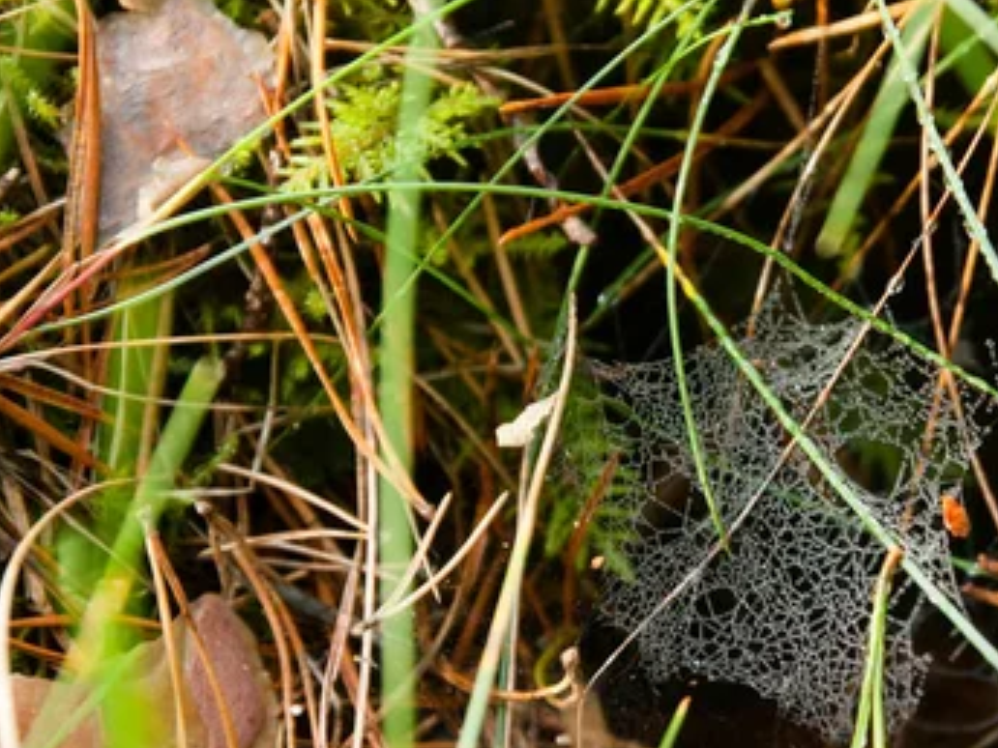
Is the spider web more than 4 centimetres wide, edge to edge?
yes
What's the distance to the spider web from the camera position? Use cm. A rough figure will do. Digits only.
32
